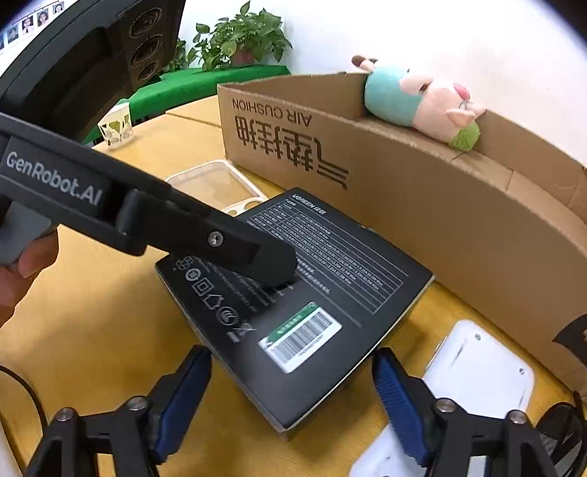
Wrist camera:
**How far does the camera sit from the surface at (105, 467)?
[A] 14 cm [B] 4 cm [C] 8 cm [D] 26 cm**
[C]

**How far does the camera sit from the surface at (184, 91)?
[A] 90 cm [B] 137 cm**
[A]

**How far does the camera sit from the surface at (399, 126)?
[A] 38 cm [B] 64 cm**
[A]

